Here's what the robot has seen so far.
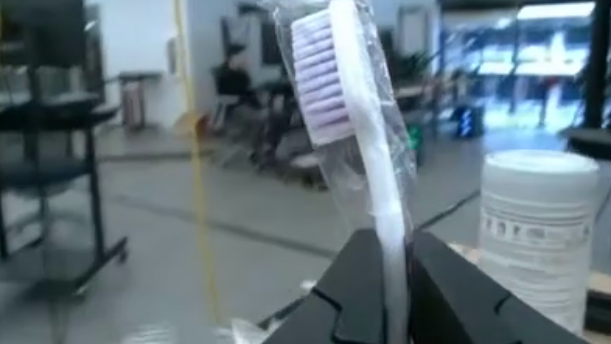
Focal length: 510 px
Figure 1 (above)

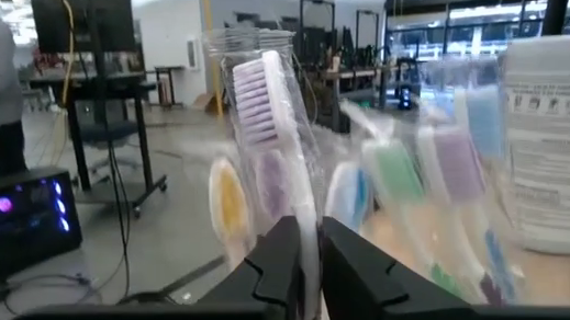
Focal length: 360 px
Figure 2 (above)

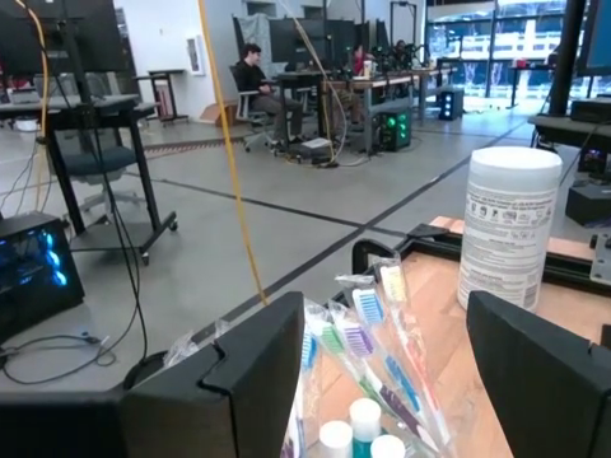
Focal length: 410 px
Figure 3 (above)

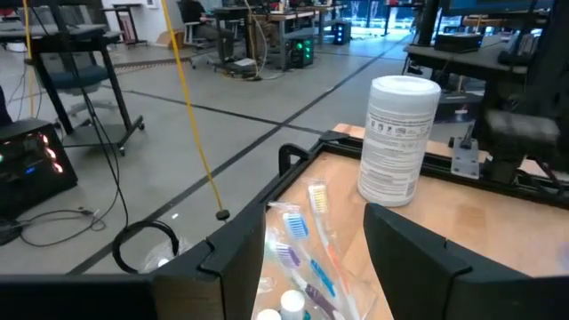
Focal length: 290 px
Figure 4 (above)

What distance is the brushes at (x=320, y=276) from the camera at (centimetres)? 27
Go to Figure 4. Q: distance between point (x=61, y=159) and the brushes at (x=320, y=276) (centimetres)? 236
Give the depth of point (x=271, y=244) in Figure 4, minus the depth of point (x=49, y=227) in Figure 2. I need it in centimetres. -175
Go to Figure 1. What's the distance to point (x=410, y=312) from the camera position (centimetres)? 9
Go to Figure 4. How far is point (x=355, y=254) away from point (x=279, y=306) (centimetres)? 19
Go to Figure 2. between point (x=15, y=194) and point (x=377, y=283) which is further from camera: point (x=15, y=194)
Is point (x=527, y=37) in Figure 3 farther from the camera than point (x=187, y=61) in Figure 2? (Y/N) N
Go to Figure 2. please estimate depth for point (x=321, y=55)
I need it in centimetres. 494
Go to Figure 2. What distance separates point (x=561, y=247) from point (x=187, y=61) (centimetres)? 612
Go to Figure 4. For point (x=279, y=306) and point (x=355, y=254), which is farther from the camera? point (x=355, y=254)
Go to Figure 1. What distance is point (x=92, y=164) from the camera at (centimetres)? 274
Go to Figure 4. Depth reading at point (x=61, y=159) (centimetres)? 199
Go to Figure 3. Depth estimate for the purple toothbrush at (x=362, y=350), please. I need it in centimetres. 28
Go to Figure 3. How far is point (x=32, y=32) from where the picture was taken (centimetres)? 218
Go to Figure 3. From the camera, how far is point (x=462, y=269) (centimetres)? 54
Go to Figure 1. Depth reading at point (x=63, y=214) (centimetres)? 359
